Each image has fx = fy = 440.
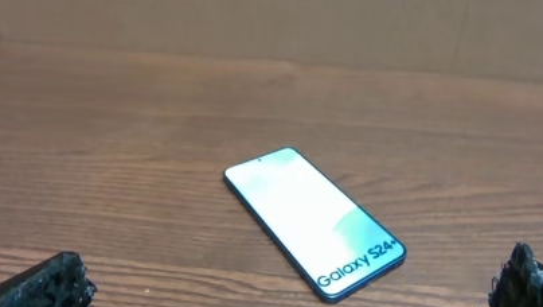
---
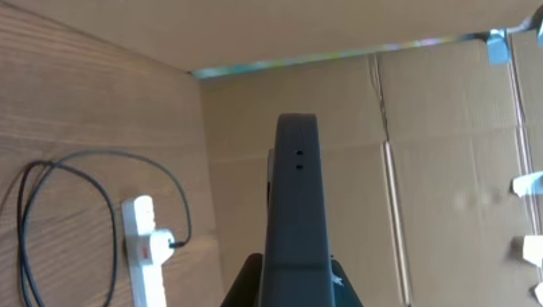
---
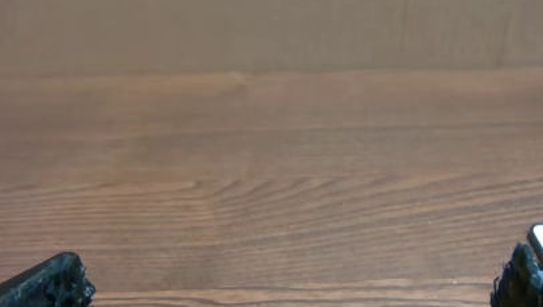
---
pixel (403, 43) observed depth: 596 mm.
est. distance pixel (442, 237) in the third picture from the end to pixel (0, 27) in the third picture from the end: 671 mm.
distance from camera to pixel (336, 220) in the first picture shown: 339 mm.
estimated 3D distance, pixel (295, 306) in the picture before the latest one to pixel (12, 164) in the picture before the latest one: 524 mm.
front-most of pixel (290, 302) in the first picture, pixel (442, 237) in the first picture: Pixel (290, 302) in the first picture.
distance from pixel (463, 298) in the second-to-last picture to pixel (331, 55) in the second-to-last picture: 622 mm.
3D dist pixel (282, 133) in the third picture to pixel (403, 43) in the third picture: 251 mm.
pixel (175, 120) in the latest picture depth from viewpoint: 507 mm.
